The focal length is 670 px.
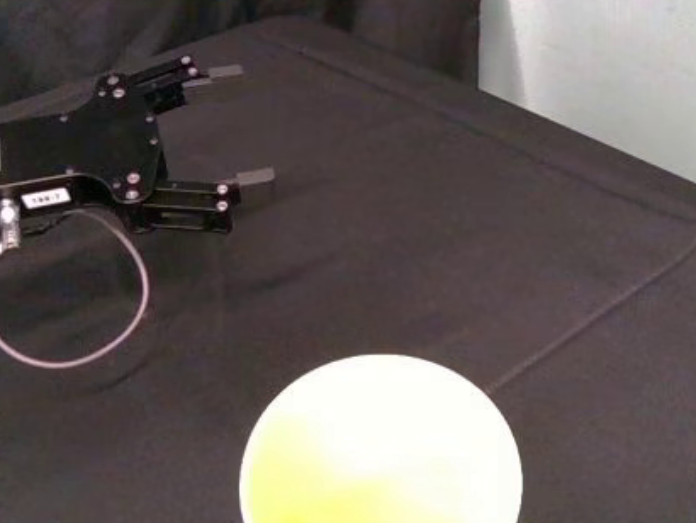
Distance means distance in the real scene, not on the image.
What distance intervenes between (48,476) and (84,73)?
0.530m

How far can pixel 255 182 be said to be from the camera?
329mm

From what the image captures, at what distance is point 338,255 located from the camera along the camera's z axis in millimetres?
446

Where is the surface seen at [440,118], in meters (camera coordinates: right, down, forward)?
(0.078, -0.120, 0.577)

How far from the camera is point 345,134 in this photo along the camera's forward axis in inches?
22.60

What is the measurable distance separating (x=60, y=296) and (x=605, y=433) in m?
0.345

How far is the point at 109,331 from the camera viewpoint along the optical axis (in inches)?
16.13

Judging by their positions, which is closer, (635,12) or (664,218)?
(664,218)

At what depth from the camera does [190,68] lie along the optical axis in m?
0.373

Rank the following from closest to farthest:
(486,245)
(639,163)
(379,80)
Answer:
(486,245)
(639,163)
(379,80)

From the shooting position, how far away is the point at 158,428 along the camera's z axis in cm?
34.6

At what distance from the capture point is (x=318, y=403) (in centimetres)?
16.0

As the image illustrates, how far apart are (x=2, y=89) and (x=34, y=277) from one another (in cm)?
33.5

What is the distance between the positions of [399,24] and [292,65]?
0.163 m

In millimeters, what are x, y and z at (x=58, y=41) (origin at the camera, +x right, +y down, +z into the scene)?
(-302, -228, 708)

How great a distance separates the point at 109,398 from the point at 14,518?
79 mm

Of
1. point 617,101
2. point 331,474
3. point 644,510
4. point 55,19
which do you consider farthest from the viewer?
point 617,101

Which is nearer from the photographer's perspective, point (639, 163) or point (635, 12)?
point (639, 163)

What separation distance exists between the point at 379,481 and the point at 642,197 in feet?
1.174

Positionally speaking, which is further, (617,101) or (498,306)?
(617,101)

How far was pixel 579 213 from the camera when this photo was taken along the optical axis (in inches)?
17.79

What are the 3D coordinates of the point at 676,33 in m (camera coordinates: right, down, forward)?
(0.348, -0.241, 0.726)

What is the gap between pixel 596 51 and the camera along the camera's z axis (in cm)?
82.1
